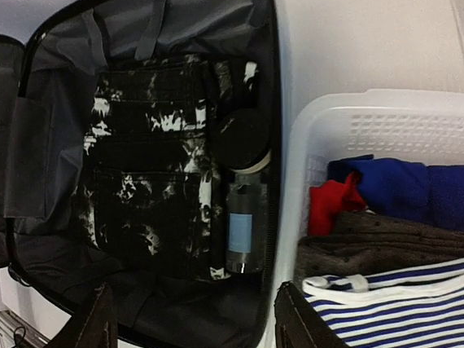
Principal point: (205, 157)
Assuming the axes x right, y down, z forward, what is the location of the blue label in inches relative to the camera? (1.4, 2.9, 10.7)
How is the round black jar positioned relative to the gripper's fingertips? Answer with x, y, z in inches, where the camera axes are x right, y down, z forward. (1.4, -2.8, 6.7)
